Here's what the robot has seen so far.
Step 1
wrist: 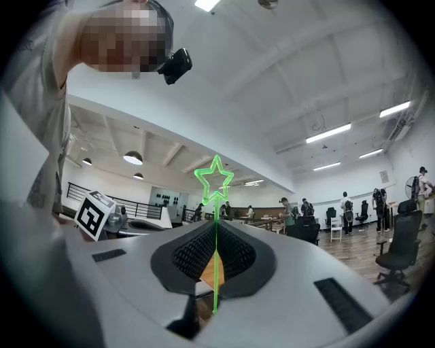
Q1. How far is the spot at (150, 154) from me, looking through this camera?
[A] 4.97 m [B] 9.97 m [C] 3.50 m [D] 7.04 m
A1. A

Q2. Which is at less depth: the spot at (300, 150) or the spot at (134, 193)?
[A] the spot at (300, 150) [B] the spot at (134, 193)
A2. A

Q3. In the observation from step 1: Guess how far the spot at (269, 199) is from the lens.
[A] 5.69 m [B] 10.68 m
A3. A

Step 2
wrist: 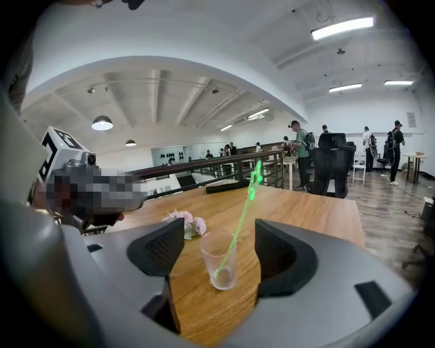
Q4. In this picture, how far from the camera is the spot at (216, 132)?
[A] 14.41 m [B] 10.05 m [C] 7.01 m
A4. C

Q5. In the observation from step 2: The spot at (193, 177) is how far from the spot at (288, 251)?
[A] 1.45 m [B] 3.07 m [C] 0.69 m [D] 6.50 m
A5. D

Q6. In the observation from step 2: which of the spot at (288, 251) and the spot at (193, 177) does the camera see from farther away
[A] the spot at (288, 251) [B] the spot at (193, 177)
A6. B

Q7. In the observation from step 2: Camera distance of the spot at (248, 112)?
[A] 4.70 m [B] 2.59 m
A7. A

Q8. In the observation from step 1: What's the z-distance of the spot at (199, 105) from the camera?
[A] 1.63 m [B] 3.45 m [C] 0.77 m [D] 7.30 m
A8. A

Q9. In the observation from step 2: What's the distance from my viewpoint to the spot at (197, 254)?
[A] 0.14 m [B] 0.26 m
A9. B

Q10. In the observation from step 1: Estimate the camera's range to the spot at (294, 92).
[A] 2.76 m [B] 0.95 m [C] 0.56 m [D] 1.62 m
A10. D

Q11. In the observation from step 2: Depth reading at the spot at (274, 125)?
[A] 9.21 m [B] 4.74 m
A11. B

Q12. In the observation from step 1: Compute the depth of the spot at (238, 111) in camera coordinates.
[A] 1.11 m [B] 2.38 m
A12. B

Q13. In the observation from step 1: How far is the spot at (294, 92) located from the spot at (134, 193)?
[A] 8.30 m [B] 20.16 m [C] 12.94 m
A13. A

